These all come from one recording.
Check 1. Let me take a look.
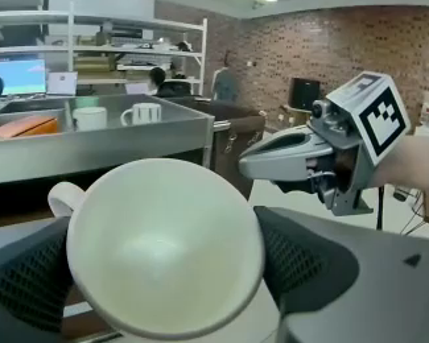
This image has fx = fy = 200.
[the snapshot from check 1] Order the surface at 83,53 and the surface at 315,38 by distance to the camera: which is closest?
the surface at 83,53
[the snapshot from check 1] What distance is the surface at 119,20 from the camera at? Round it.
around 1.9 m
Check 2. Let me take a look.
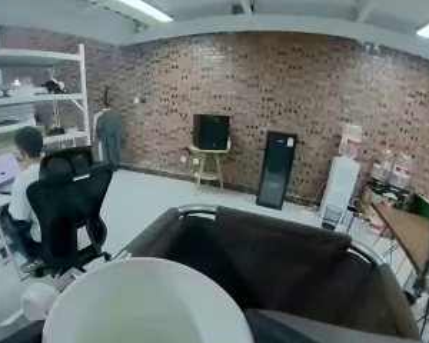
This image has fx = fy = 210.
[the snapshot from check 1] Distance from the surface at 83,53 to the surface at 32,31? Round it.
around 2.1 m
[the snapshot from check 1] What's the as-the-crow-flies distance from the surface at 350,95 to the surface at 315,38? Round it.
around 3.8 m
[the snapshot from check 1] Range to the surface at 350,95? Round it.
around 0.2 m
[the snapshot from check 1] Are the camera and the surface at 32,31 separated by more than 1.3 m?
yes
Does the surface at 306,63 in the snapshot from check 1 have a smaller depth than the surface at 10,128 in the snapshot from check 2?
no
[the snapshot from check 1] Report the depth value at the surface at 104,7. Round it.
around 3.4 m
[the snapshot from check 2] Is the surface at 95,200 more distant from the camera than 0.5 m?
yes
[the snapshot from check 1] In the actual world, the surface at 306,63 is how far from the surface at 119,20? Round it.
around 3.2 m
